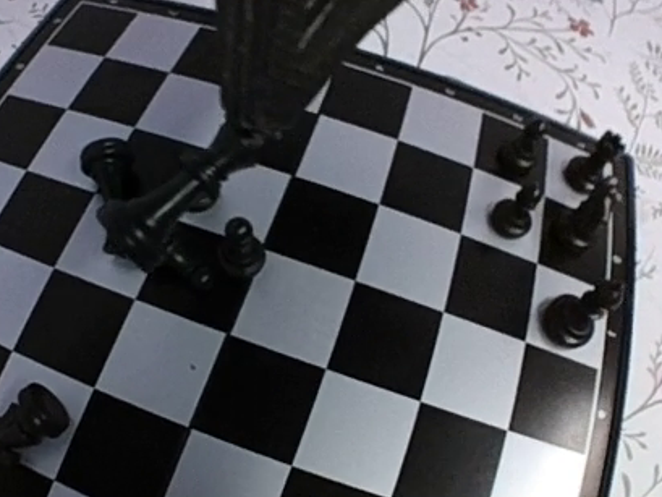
Depth reading at the surface at [428, 208] (m)?
0.199
Depth reading at the surface at [195, 467] (m)?
0.148
Depth reading at the surface at [28, 421] (m)?
0.133
Depth reading at the surface at [93, 13] (m)?
0.225
Depth reading at the surface at [575, 57] (m)?
0.282
